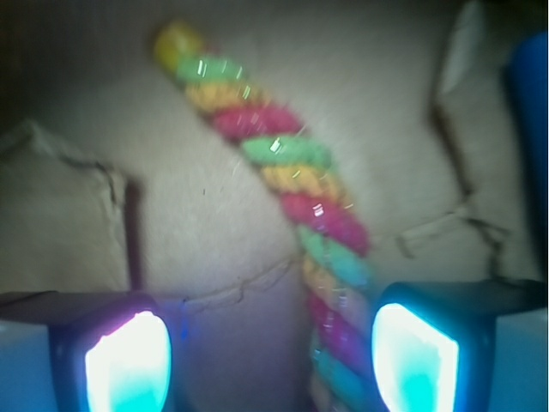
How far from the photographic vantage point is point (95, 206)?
7.9cm

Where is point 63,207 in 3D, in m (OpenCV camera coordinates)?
(-0.057, -0.001, 0.079)

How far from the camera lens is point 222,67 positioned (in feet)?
0.268

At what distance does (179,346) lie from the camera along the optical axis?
76 millimetres

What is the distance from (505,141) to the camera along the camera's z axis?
3.23 inches

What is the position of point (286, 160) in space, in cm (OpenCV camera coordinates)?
(0.7, -1.4, 8.1)

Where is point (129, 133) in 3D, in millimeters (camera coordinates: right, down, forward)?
(-38, -22, 79)

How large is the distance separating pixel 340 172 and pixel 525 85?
0.061 m

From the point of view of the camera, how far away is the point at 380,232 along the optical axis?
0.267 feet

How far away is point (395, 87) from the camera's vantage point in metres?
0.084

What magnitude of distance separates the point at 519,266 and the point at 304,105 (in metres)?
0.082

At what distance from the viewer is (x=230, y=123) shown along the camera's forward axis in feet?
0.266

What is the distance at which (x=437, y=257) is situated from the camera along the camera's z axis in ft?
0.268

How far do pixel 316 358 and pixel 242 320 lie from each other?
2.3 centimetres

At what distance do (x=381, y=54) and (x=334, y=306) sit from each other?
3.02 inches

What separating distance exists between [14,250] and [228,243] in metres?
0.062

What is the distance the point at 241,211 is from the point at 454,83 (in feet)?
0.245

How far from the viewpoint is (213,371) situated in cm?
7.5
